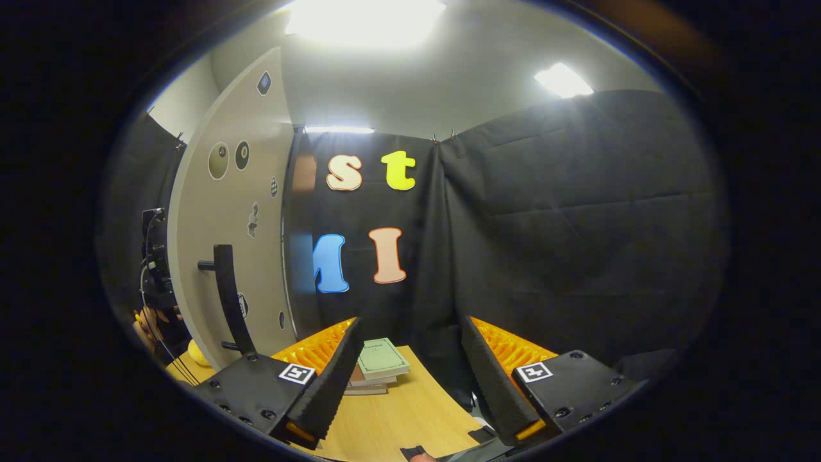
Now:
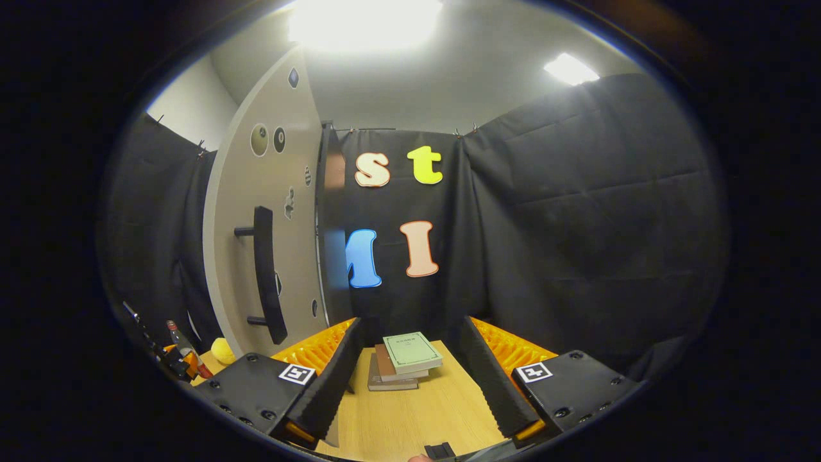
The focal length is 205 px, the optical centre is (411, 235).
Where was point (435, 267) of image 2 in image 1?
[402, 274]
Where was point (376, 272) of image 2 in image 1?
[343, 277]
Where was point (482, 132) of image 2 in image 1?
[460, 140]
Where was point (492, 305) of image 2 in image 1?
[458, 314]
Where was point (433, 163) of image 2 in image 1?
[407, 168]
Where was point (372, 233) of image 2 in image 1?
[340, 239]
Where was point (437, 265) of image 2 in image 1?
[404, 272]
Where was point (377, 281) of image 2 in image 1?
[344, 286]
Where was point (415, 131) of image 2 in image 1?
[392, 134]
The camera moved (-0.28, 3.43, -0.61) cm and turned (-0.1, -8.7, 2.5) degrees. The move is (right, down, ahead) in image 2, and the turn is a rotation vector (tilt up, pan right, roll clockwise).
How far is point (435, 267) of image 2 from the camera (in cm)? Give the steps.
Same point in image 1: (402, 274)
Lens distortion: small
Corrected for the turn = (402, 274) rotated by (0.1, 8.7, -2.5) degrees = (435, 274)
Parallax in y = 274 - 267 = 7 px, too small to triangulate
Depth ≈ 97.1 cm
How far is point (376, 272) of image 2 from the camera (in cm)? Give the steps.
Same point in image 1: (343, 277)
Lens distortion: small
Corrected for the turn = (343, 277) rotated by (0.1, 8.7, -2.5) degrees = (378, 277)
Parallax in y = 277 - 272 = 5 px, too small to triangulate
Depth ≈ 88.6 cm
